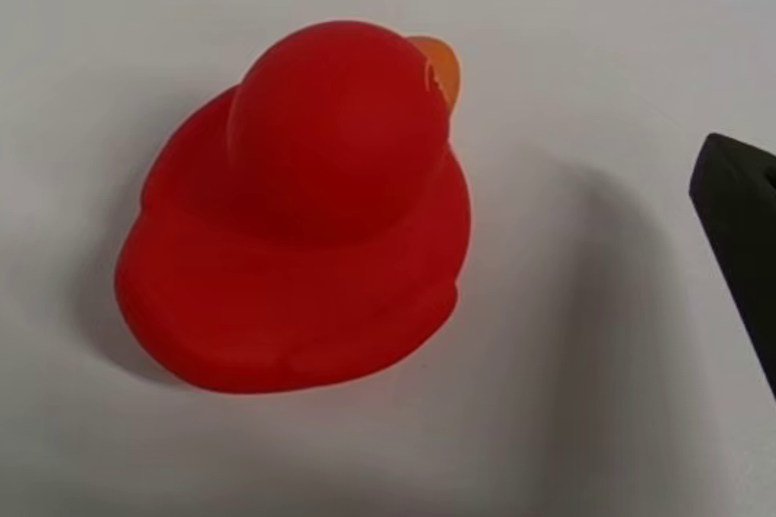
<question>is the small red duck at (297, 244) thinner than 3.2 centimetres across</question>
<answer>No.</answer>
<question>How far away from the viewer does the small red duck at (297, 244) sit?</question>
<answer>12.0 centimetres.</answer>
